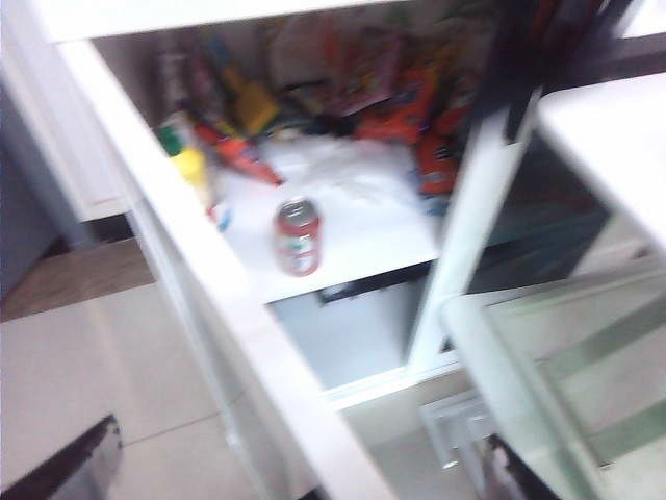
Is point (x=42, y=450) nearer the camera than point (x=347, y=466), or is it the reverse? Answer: Point (x=347, y=466)
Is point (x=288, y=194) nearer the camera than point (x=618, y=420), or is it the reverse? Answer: Point (x=618, y=420)
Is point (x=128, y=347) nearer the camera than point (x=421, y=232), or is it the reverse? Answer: Point (x=421, y=232)
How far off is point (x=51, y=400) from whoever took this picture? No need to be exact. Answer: 112 centimetres
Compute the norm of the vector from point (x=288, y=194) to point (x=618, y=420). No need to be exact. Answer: 62 centimetres
